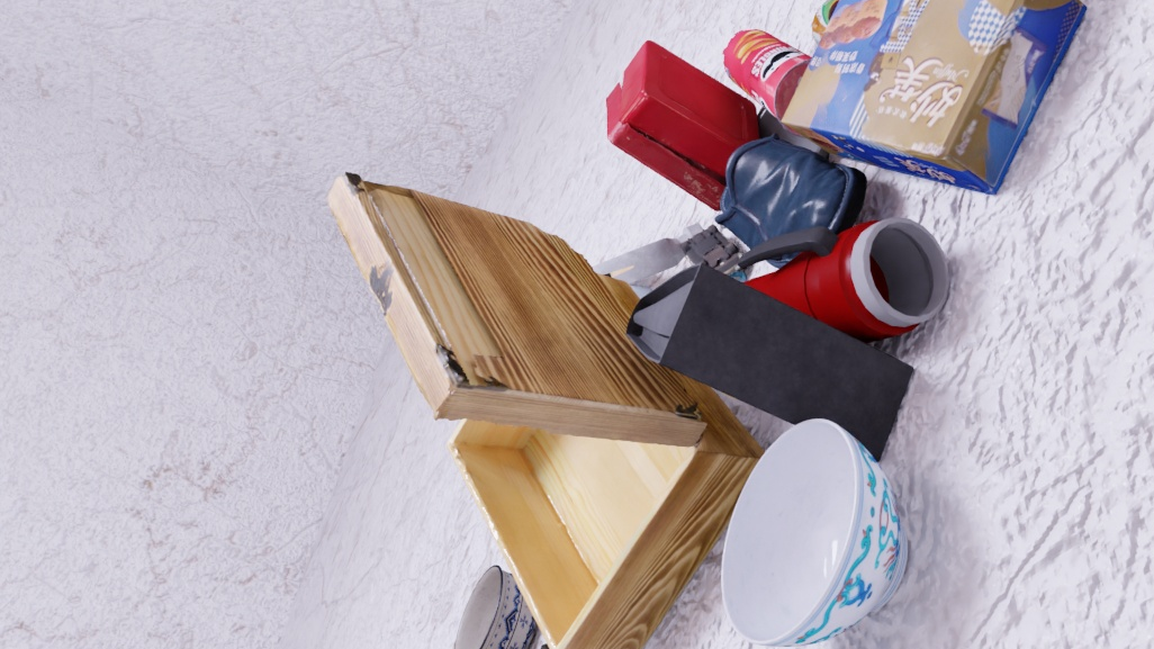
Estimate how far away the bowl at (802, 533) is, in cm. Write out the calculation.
Edges: (814, 419), (814, 643)
Physical span across the line of sight ≈ 14.4 cm
Span in the image = 643 - 419 = 224 px
Focal length ≈ 1030 px
Depth = focal length · physical span / span in the image = 1030 · 14.4 / 224 = 66.2 cm
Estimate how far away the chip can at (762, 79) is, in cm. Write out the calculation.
Edges: (724, 49), (796, 89)
Physical span across the line of sight ≈ 8.4 cm
Span in the image = √((796 - 724)² + (89 - 49)²) = 82 px
Depth = focal length · physical span / span in the image = 1030 · 8.4 / 82 = 105.5 cm
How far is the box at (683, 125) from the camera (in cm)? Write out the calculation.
Edges: (634, 56), (760, 136)
Physical span across the line of sight ≈ 16.2 cm
Span in the image = √((760 - 634)² + (136 - 56)²) = 149 px
Depth = focal length · physical span / span in the image = 1030 · 16.2 / 149 = 112.0 cm
